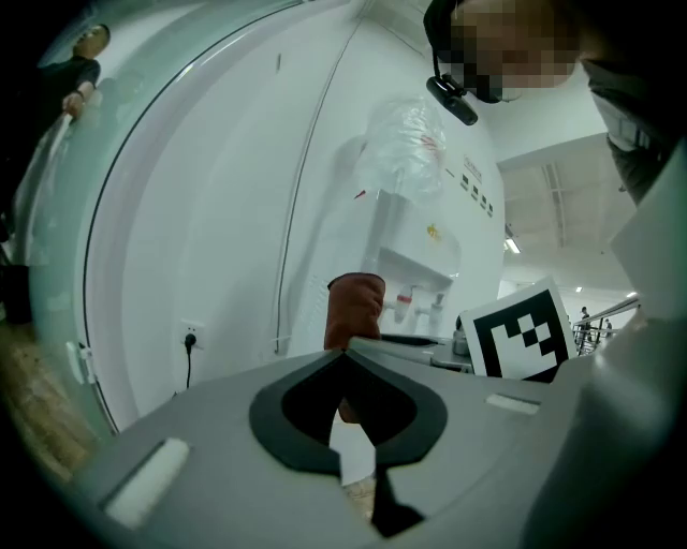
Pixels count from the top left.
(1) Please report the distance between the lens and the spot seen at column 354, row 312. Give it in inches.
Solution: ~6.8 inches.
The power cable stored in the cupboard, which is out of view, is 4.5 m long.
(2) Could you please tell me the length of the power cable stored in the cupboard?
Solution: The power cable stored in the cupboard is 4.5 m long.
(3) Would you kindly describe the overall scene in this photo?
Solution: A wide-angle view shows a gripper with dark jaws in front of a white water dispenser that has a clear, plastic-like bottle on top. A reddish-brown object stands just beyond the jaws, and a patterned marker board is to the right. One person with a blurred-out face leans in at the upper right, while another person is seen at the far left beside a greenish glass surface.
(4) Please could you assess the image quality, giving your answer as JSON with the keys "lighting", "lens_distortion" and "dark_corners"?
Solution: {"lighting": "bright indoor light", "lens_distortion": "strong fisheye curvature", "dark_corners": true}
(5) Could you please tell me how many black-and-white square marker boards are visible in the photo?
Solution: There is one black-and-white square marker board visible.
